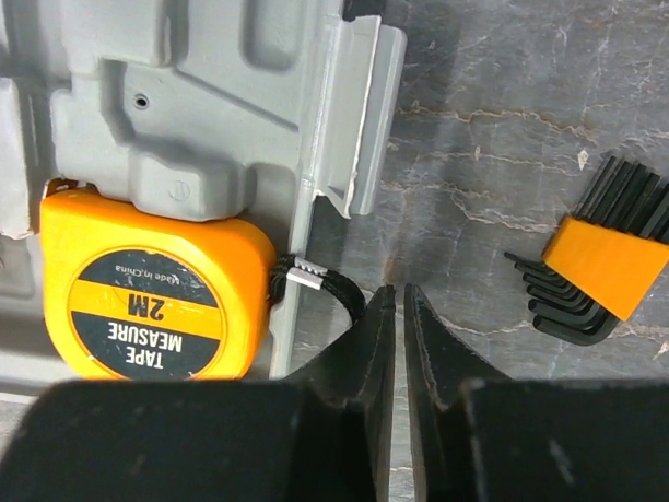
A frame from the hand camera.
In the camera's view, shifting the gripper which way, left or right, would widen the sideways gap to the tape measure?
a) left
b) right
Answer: b
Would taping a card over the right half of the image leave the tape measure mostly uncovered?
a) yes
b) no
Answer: a
